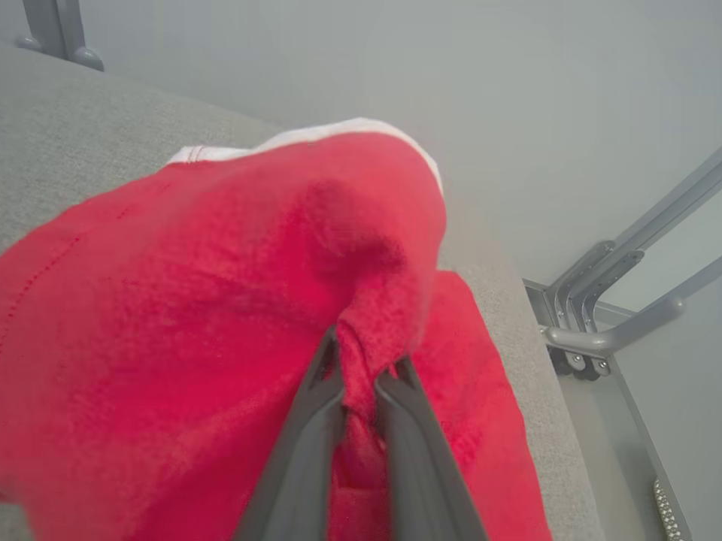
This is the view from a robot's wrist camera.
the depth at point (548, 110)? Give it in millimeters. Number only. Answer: 576
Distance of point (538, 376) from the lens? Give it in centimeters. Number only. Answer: 25
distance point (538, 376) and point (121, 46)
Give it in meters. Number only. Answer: 0.68
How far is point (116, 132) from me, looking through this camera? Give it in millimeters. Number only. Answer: 249
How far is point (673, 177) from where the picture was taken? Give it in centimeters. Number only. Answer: 63
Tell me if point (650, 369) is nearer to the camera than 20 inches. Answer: no
